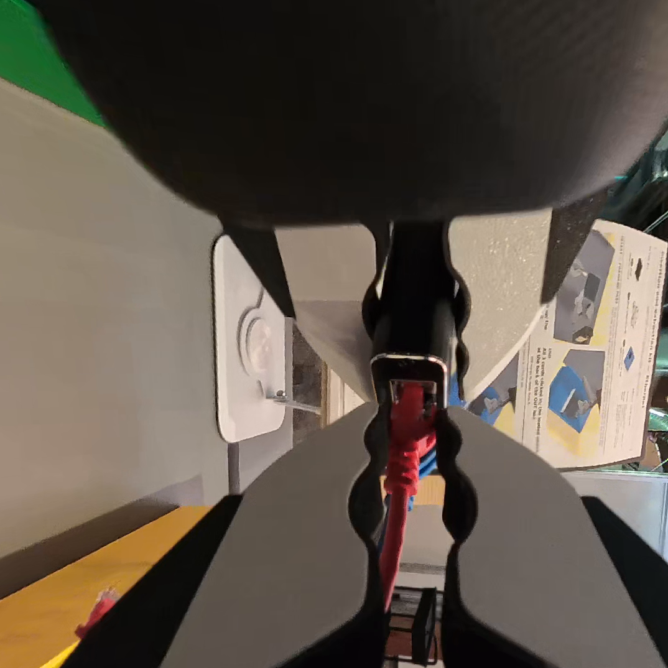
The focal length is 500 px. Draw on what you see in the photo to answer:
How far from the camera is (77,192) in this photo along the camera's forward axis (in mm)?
426

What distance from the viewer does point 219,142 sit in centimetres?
3.9

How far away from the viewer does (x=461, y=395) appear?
0.174 meters

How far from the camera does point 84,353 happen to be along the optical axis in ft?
1.363

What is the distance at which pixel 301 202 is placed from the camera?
42 mm

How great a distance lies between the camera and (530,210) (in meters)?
0.042

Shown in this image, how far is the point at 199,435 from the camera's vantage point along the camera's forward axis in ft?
1.775

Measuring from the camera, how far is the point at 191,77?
3.6cm

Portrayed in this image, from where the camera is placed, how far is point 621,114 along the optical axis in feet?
0.116

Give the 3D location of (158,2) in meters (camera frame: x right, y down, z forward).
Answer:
(-0.009, -0.017, 0.034)
